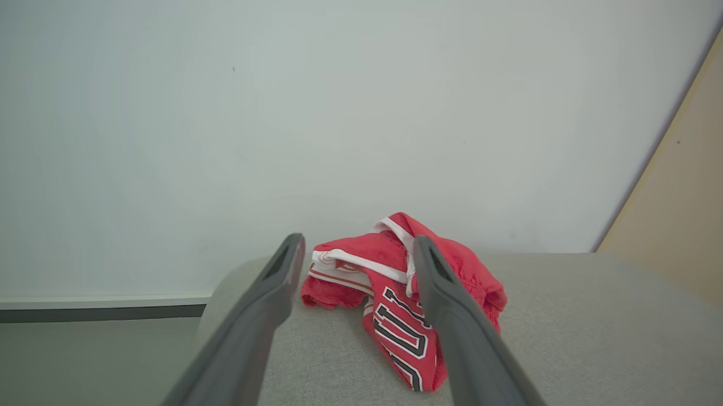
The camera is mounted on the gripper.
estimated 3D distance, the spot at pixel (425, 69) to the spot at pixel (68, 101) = 26.4 in.
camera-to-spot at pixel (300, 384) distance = 10.2 in.
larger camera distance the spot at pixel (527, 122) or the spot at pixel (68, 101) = The spot at pixel (527, 122).
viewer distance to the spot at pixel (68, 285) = 22.7 in.
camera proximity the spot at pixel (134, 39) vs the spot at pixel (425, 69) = The spot at pixel (134, 39).
